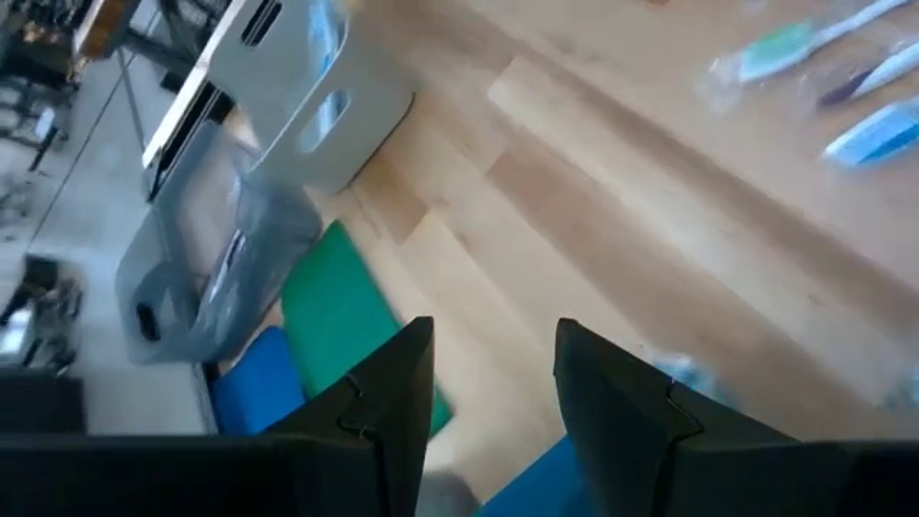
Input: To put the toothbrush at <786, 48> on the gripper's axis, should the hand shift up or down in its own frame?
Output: up
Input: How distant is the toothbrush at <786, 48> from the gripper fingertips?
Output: 0.229 meters
